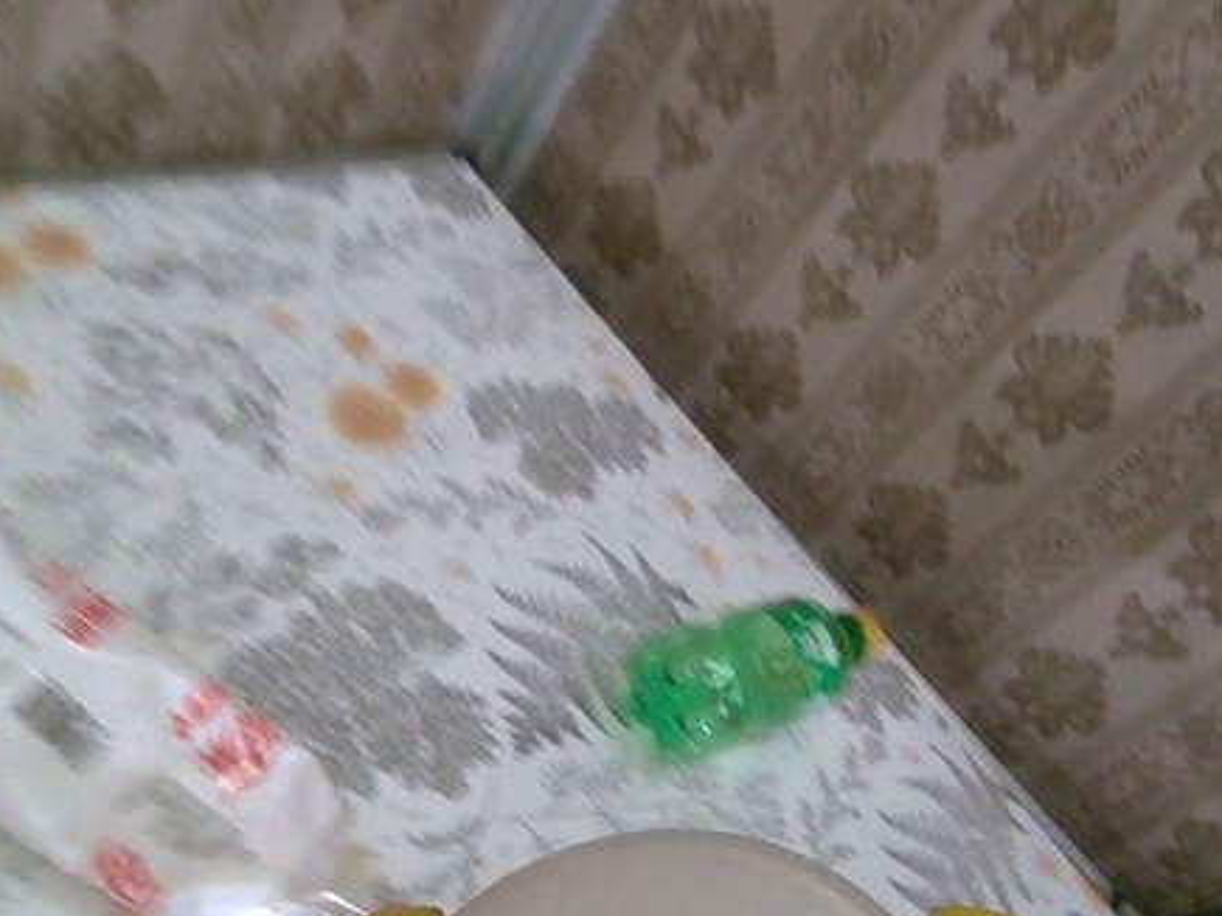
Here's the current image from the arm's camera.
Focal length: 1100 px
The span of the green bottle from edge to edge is 5.8 cm.
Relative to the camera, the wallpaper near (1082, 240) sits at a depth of 58.9 cm.
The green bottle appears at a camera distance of 48.9 cm.
